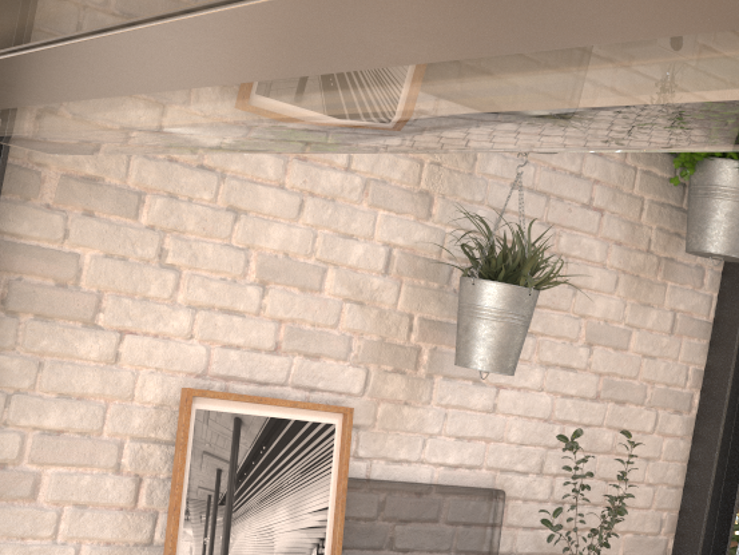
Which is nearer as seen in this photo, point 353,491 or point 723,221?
point 353,491

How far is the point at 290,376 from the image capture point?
2.63 m

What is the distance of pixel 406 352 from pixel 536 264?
1.26ft

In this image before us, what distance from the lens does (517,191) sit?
2944 millimetres

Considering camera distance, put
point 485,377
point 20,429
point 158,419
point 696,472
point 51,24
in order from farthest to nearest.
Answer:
point 696,472, point 485,377, point 158,419, point 20,429, point 51,24

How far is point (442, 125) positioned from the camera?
0.41 meters

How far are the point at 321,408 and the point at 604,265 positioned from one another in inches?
37.6

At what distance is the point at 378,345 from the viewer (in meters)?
2.75

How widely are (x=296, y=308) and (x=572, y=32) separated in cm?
238

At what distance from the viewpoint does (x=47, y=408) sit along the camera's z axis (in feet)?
7.66

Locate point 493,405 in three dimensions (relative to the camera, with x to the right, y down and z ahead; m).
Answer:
(0.31, 0.32, 2.96)

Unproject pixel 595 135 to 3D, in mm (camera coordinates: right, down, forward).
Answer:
(71, -45, 372)

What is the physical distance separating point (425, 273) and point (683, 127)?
8.12ft

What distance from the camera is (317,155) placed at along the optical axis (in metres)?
2.62

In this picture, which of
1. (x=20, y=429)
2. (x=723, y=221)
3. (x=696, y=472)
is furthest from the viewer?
(x=696, y=472)

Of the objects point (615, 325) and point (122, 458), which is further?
point (615, 325)

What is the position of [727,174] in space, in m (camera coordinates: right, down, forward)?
(0.93, -0.27, 3.03)

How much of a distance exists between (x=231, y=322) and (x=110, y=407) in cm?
31

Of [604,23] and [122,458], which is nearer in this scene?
[604,23]

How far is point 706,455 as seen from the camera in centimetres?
333

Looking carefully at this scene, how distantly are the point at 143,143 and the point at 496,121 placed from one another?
1.06 ft

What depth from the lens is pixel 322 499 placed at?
2.61 metres

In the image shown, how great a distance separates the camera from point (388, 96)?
38cm
